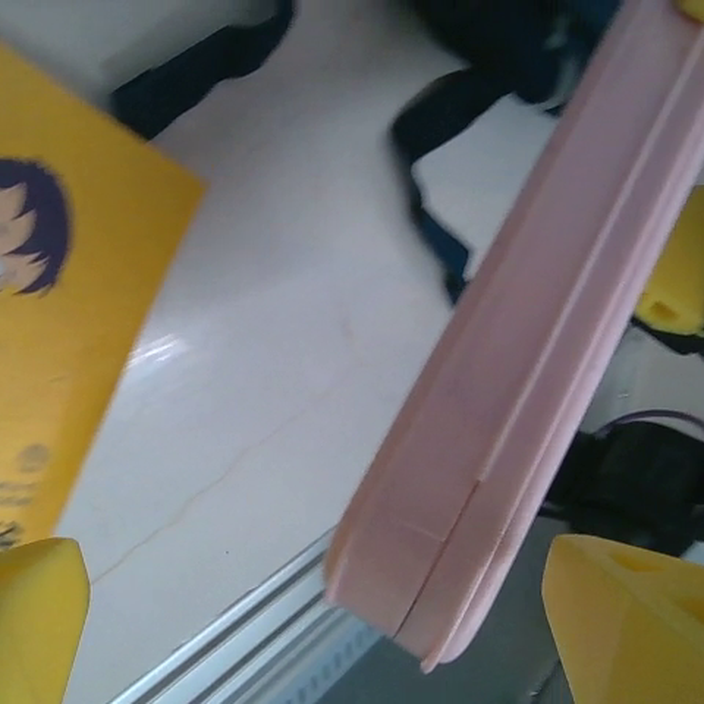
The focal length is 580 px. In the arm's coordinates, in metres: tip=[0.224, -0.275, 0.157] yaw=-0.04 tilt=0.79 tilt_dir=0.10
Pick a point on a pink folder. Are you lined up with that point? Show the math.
Pink folder: at (446, 502)
Where the gripper would land if lowered straight down: (32, 373)
Offset right in the image ≈ 0.027 m
Offset up in the image ≈ 0.002 m
Image right, in the arm's axes = (cos(yaw), sin(yaw)) = (cos(-0.04), sin(-0.04)) = (0.999, -0.040)
Image up, in the arm's axes = (-sin(yaw), cos(yaw)) = (0.040, 0.999)
Move = offset right × image right + offset up × image up = 0.027 × (0.999, -0.040) + 0.002 × (0.040, 0.999) = (0.027, 0.001) m
Goal = tip + move = (0.224, -0.275) + (0.027, 0.001) = (0.251, -0.274) m
Distance to move = √(0.027² + 0.001²) = 0.027 m
Lined up (within 0.02 m)? 0.027 ≥ 0.02, so no
